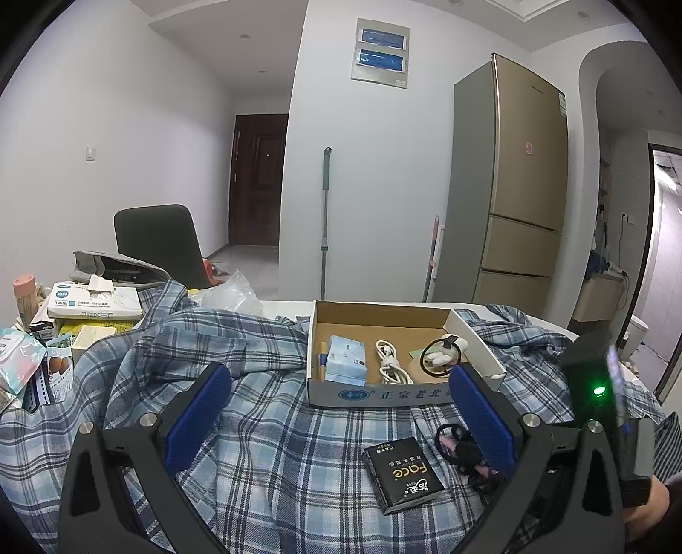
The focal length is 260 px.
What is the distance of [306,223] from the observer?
1.393m

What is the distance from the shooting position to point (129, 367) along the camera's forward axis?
0.594ft

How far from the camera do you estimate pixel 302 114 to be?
3.896 ft

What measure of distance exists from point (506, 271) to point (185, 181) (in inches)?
115.07

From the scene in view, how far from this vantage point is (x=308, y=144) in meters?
1.252

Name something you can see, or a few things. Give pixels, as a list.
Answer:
- hair ties (462, 448)

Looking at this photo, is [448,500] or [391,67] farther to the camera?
[391,67]

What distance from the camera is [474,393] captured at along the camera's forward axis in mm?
83

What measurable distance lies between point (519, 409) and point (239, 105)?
180.14 inches

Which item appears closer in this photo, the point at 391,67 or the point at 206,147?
the point at 391,67

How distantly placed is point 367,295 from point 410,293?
0.271 m

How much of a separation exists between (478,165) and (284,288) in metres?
1.248

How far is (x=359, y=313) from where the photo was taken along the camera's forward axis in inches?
16.48

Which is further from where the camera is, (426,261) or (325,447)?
(426,261)

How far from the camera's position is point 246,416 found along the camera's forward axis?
22.3 centimetres

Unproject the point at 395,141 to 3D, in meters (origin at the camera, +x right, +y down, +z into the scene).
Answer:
(0.305, -0.810, 1.269)

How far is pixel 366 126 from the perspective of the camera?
4.046 feet

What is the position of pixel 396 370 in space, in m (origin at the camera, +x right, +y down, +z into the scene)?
(0.067, 0.101, 0.302)
